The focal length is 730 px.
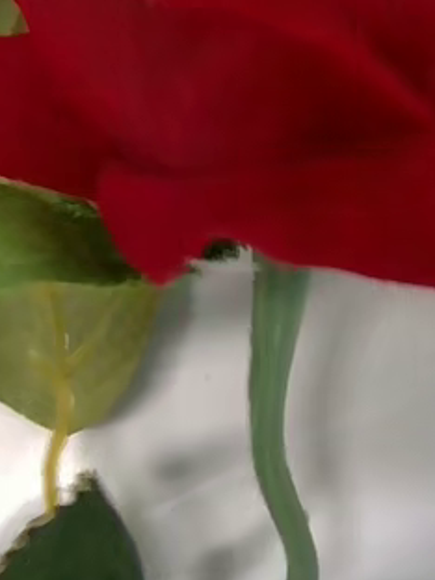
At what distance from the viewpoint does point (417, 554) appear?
0.403ft

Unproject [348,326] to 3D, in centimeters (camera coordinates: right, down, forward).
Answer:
(2.0, 0.6, 11.4)

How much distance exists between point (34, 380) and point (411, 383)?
5.9 cm

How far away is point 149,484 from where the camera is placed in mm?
121

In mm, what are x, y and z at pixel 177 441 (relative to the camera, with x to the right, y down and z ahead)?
(-6, 24, 119)

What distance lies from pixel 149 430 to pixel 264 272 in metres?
0.03

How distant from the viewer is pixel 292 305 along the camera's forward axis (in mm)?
111

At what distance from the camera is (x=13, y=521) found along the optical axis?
0.12 metres

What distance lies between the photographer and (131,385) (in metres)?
0.12

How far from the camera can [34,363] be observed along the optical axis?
0.365ft

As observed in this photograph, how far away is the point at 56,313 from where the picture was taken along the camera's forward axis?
110 mm

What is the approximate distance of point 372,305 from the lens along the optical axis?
11.3 cm

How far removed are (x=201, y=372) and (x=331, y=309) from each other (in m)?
0.02

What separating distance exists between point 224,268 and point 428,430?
0.137ft

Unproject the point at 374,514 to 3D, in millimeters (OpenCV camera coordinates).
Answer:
(26, 37, 121)

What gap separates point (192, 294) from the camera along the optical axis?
11.3 cm
